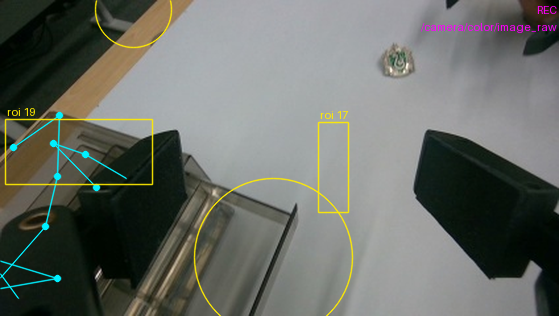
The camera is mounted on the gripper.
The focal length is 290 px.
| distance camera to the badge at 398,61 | 31.8 cm |
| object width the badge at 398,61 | 3.3 cm |
